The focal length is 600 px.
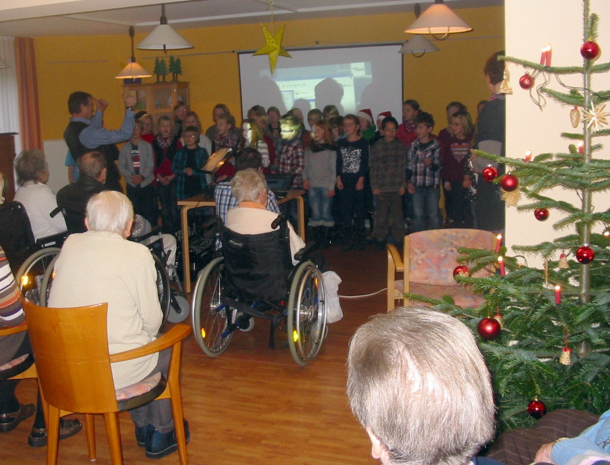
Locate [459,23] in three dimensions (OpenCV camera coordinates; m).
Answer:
(0.98, -1.33, 3.83)

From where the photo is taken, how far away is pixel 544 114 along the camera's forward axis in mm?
2488

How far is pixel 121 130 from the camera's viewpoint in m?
4.93

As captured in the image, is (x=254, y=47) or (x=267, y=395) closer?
(x=267, y=395)

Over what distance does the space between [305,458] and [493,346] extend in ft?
3.43

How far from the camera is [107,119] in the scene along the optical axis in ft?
30.8

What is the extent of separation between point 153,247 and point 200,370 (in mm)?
1118

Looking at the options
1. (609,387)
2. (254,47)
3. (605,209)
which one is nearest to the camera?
(609,387)

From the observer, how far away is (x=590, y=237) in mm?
1907

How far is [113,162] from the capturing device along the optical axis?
16.8 feet

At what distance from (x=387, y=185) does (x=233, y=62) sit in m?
3.72

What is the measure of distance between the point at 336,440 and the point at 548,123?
1.62m

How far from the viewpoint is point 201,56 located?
28.8 ft

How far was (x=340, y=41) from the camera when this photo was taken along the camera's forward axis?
320 inches

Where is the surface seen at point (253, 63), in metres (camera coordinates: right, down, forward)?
(-0.74, -2.41, 8.61)

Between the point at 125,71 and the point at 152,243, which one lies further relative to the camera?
the point at 125,71

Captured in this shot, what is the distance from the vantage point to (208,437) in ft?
8.95

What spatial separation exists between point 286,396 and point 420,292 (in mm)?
918

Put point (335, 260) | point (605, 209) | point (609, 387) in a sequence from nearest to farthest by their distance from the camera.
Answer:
point (609, 387) → point (605, 209) → point (335, 260)

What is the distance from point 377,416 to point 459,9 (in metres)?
7.44

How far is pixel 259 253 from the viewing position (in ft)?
10.9

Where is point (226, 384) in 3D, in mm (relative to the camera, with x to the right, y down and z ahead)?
(-424, 825, 3266)

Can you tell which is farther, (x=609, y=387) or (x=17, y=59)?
(x=17, y=59)
